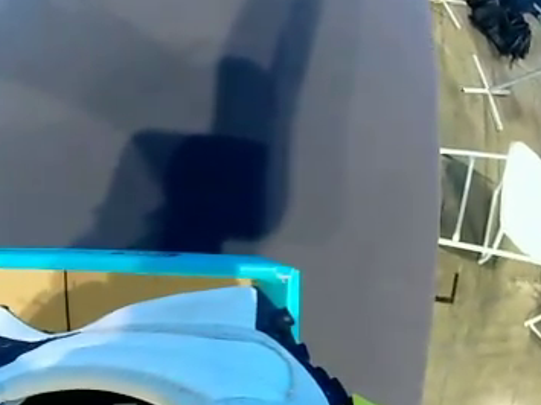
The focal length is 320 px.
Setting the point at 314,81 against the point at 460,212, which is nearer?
the point at 314,81

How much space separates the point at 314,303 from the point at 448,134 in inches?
53.29

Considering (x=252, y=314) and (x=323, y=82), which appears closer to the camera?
(x=252, y=314)

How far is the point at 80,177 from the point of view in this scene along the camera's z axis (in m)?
0.313

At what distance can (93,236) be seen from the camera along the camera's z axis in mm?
308

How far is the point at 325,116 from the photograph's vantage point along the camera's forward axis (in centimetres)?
37.3

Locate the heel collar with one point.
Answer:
[224, 404]

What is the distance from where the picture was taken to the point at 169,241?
32.3cm

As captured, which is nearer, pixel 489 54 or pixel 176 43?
pixel 176 43

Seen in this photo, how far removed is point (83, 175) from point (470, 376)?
179.5cm

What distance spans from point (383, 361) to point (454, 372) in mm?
1313

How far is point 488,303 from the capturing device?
1318mm

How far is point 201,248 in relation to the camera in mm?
327

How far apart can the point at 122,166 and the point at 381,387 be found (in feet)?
1.346

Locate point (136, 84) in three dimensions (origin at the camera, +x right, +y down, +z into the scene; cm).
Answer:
(-15.8, -14.3, 33.6)

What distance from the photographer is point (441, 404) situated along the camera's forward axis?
3.914 feet

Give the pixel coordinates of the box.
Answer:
(86, 274)

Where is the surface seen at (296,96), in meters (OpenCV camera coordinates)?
(0.026, -0.127, 0.369)

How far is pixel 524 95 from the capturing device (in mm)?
1562
